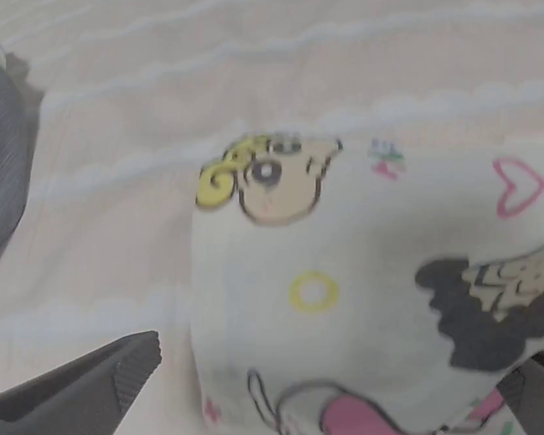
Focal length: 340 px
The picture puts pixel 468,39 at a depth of 6.5 inches.
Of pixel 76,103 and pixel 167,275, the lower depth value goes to pixel 167,275.
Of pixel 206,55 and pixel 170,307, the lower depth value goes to pixel 170,307.
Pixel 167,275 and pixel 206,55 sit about 5.7 inches from each other.
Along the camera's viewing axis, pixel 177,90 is 7.6 inches out.
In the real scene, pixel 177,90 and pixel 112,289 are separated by 4.7 inches, point to point.
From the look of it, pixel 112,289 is 5.7 inches from the camera.
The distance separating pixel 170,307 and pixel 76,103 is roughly 6.6 inches.
